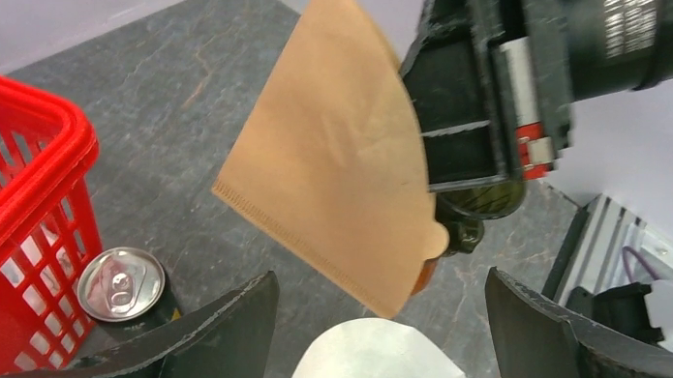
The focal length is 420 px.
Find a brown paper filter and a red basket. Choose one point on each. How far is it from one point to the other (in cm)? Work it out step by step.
Brown paper filter: pixel (321, 179), depth ≈ 18.8 cm
Red basket: pixel (34, 211), depth ≈ 21.6 cm
Offset across the image ≈ 15.6 cm
Depth offset = 21.6 - 18.8 = 2.8 cm
Straight-line distance = √(offset across the image² + depth offset²) = √(15.6² + 2.8²) = 15.8 cm
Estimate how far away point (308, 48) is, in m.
0.168
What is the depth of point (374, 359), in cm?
24.2
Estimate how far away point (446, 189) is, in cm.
17.6
